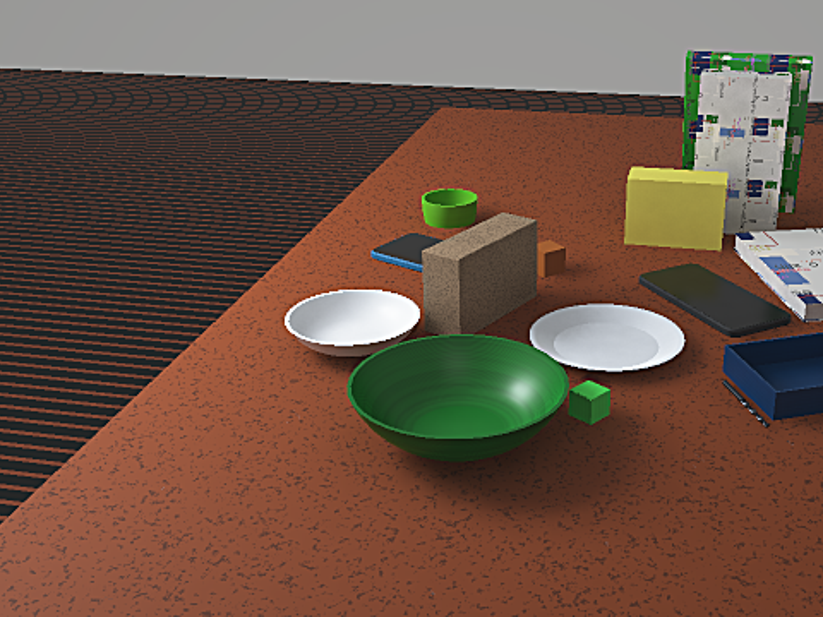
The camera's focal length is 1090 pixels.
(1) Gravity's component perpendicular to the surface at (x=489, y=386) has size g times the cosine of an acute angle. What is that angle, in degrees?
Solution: About 39 deg
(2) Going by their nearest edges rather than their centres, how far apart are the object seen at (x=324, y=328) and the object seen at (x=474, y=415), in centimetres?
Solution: About 5 cm
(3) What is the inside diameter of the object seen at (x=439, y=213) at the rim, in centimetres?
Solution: About 6 cm
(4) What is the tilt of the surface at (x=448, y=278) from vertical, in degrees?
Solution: About 0 deg
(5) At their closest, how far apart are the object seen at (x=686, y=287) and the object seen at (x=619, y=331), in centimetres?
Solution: About 4 cm
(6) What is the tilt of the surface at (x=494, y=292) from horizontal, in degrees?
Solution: About 90 deg
